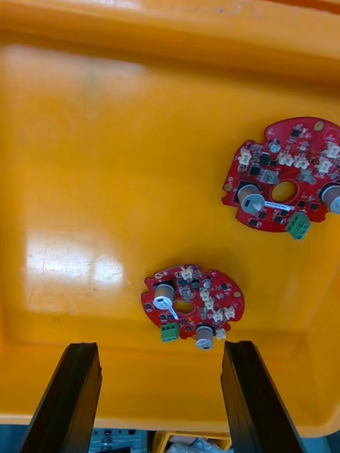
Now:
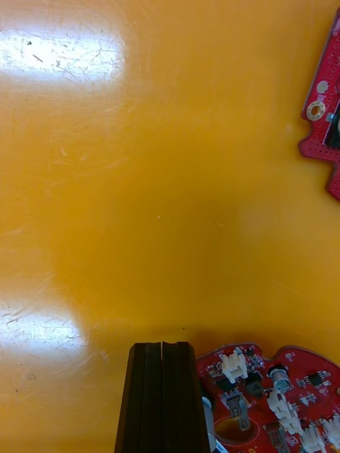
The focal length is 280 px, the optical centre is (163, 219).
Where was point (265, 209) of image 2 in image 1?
[207, 224]
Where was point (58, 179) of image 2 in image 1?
[113, 207]
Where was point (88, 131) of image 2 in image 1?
[127, 188]
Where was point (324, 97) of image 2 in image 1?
[231, 182]
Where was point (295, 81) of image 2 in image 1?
[222, 171]
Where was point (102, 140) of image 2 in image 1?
[133, 192]
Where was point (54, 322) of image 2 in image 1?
[107, 266]
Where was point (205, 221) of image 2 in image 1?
[178, 227]
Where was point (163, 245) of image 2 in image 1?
[158, 237]
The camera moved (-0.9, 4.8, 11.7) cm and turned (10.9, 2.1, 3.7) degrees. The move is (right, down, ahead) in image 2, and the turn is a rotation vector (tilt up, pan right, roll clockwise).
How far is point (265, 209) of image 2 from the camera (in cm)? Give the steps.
In image 1: (207, 224)
Lens distortion: small
Without the rotation = (207, 224) rotated by (-10.9, -2.1, -3.7) degrees = (199, 275)
Parallax in x = 199 - 265 = -66 px
Pixels from centre = 199 - 163 = 36 px
Depth = (focal length × move right - pixels from centre × move ahead) / parallax = (280 × (-0.9) - 36 × 11.7) / (-66) = (-252 - 421.2) / (-66) = -673.2 / (-66) = 10.2 cm
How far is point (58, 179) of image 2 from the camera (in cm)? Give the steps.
In image 1: (113, 207)
Lens distortion: small
Without the rotation = (113, 207) rotated by (-10.9, -2.1, -3.7) degrees = (103, 264)
Parallax in y = 264 - 179 = 85 px
Pixels from centre = 264 - 219 = 45 px
Depth = (focal length × move down - pixels from centre × move ahead) / parallax = (280 × 4.8 - 45 × 11.7) / 85 = (1344 - 526.5) / 85 = 817.5 / 85 = 9.6 cm
